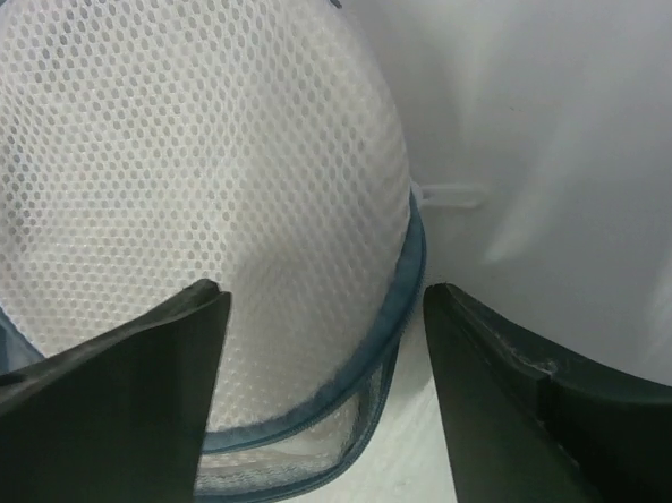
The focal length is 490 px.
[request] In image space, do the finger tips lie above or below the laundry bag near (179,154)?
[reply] Below.
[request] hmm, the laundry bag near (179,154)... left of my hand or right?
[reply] Left.
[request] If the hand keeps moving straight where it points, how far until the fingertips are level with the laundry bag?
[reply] 3.2 centimeters.
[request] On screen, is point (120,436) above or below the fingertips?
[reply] Below.
